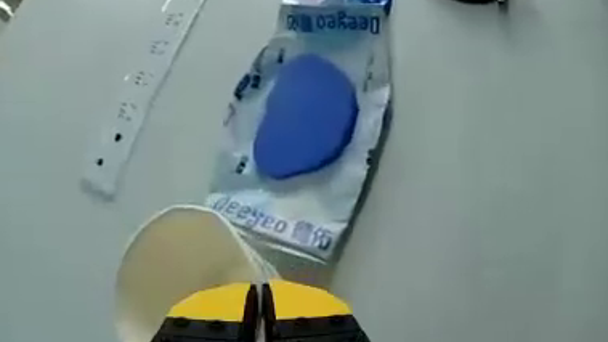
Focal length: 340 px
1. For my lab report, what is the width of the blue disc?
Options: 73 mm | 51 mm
73 mm
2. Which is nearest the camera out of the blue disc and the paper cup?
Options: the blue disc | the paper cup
the paper cup
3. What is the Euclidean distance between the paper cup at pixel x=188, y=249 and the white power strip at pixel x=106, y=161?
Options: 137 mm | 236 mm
236 mm
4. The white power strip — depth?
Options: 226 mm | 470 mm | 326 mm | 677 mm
326 mm
